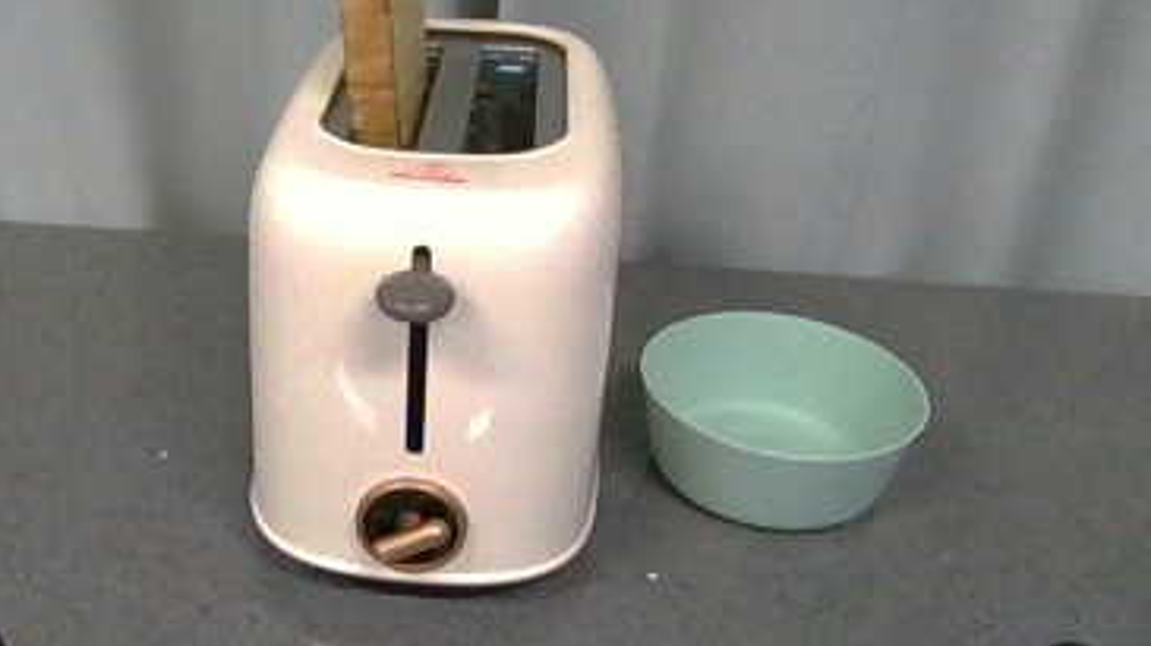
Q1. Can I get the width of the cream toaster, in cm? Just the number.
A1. 12.0

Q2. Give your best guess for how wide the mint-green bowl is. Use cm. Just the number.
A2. 11.4

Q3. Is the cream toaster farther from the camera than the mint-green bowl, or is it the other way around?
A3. mint-green bowl

